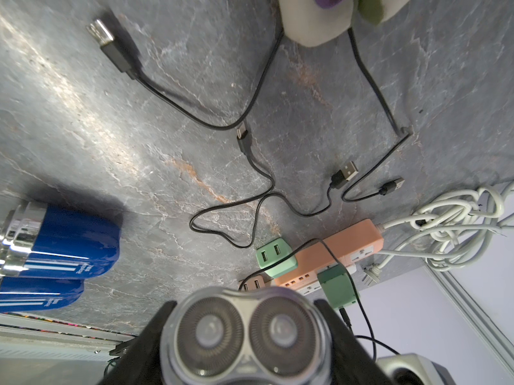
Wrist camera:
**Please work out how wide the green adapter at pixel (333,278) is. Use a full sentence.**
From the image, the width of the green adapter at pixel (333,278) is estimated at 3.8 centimetres.

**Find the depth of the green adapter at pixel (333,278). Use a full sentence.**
The distance from the camera to the green adapter at pixel (333,278) comes out to 30.2 centimetres.

